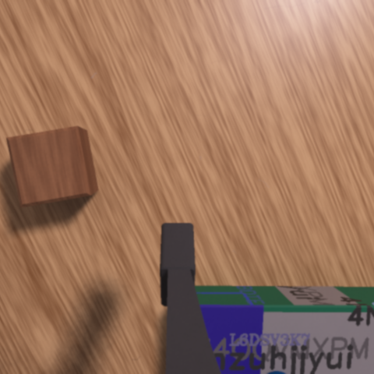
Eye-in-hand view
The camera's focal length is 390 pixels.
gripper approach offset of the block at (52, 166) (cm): 3.8
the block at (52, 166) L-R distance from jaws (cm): 0.9 left
